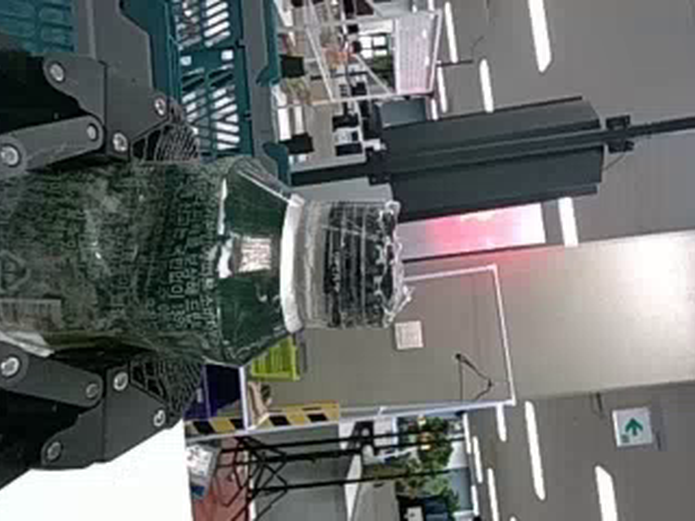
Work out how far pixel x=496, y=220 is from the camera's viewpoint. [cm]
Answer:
218.2cm
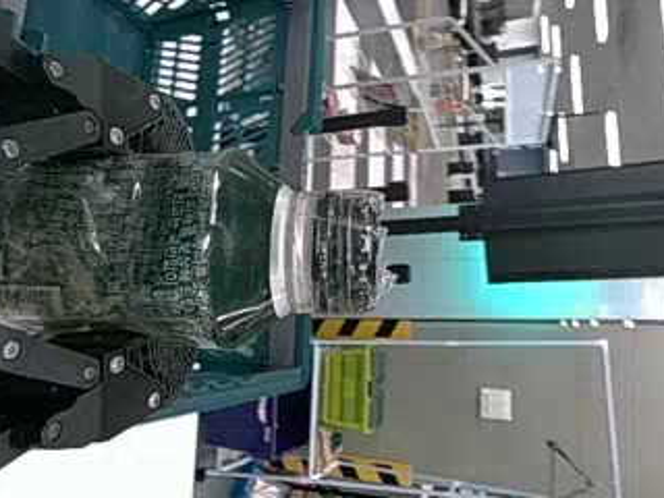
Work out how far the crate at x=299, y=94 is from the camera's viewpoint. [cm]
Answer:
47.9cm
